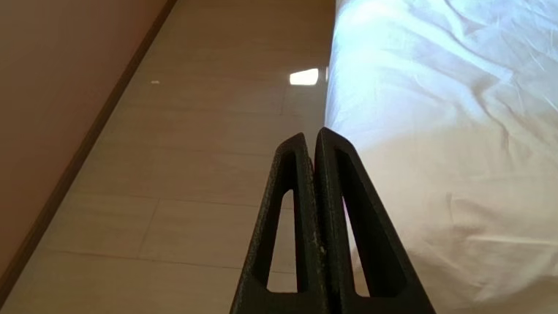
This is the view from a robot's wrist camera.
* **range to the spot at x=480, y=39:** 0.76 m
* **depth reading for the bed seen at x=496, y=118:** 0.62 m
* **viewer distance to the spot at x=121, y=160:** 1.44 m
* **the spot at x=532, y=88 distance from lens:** 0.67 m
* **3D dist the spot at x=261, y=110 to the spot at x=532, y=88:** 1.07 m
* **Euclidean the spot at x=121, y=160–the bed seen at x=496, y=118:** 1.12 m
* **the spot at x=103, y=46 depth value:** 1.53 m
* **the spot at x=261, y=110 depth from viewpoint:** 1.65 m
